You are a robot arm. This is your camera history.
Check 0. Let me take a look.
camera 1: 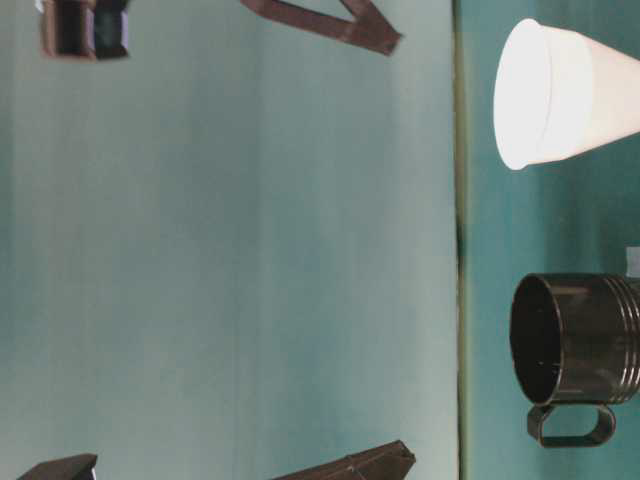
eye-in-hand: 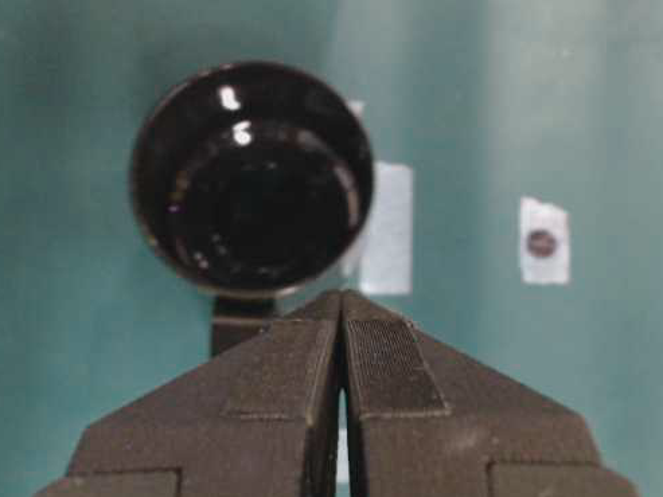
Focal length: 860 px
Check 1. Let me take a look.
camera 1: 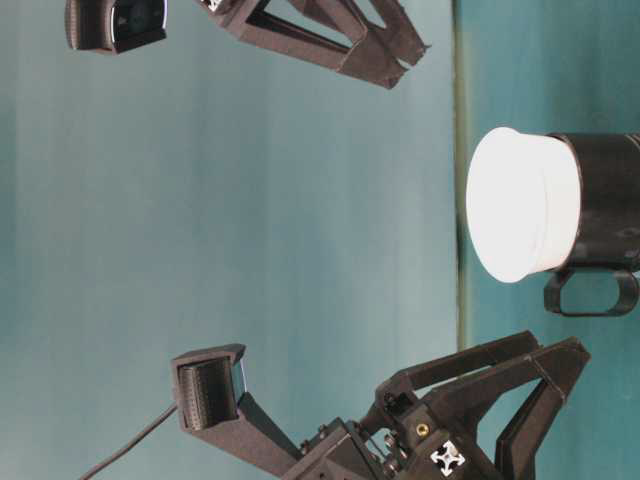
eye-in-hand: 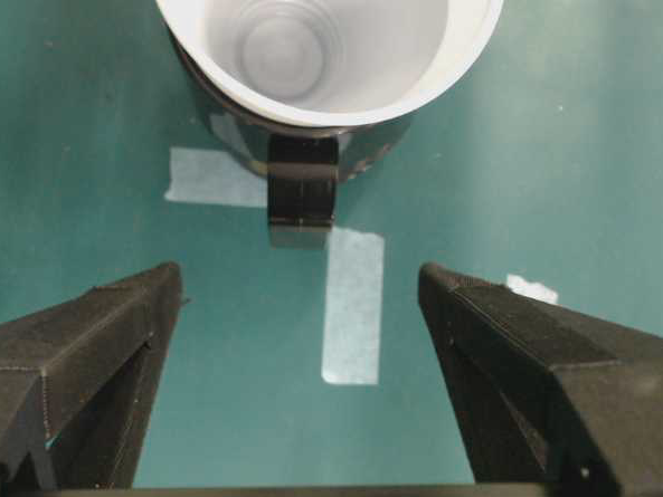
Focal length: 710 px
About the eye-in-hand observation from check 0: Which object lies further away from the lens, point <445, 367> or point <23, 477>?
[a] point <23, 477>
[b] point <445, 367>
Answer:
[a] point <23, 477>
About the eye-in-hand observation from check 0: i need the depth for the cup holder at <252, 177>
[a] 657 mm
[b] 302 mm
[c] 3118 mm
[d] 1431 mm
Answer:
[b] 302 mm
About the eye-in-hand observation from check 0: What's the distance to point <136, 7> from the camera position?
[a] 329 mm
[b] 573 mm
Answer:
[a] 329 mm
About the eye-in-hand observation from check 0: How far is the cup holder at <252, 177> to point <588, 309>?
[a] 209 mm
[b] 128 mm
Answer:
[b] 128 mm
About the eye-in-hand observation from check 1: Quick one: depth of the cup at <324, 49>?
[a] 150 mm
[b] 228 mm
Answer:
[b] 228 mm
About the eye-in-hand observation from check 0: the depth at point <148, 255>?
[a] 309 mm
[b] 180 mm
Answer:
[a] 309 mm
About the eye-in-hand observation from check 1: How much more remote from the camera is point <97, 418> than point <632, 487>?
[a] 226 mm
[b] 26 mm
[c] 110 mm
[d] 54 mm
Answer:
[d] 54 mm
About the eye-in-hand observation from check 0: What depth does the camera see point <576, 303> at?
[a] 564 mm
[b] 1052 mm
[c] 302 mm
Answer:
[c] 302 mm
